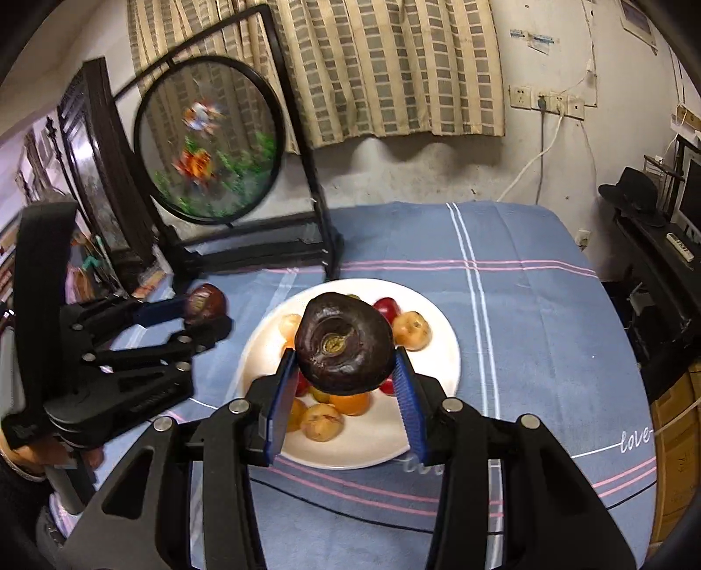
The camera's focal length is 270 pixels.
What distance is pixel column 299, row 184 from the camera at? Tell me briefly. -> Relative to the camera, pixel column 299, row 184 sits at a depth of 1066mm.
What distance is pixel column 182, row 94 from the camera at? Tell me briefly. -> Relative to the camera, pixel column 182, row 94 sits at a depth of 273mm.
What distance is pixel column 268, row 396 from the camera at? Tell me briefly. -> Relative to the camera, pixel column 268, row 396 sits at a depth of 80mm.
What distance is pixel column 350, row 399 from the camera at? Tell me briefly. -> Relative to the camera, pixel column 350, row 399 sits at a depth of 250mm.
